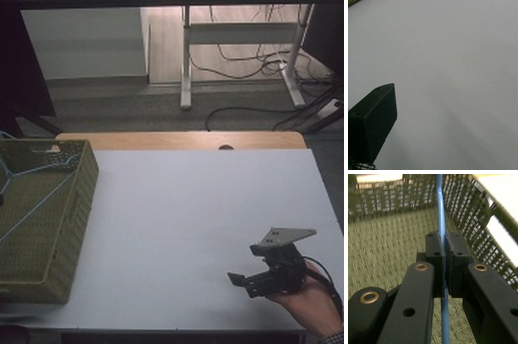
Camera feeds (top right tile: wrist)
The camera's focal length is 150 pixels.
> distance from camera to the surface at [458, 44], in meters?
0.236 meters
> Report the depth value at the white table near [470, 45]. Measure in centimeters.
23.0 centimeters
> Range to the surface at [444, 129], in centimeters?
18.0 centimeters
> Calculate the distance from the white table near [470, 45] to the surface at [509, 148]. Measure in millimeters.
148 millimeters
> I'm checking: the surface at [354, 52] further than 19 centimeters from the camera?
Yep
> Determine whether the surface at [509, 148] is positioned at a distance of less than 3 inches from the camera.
Nope
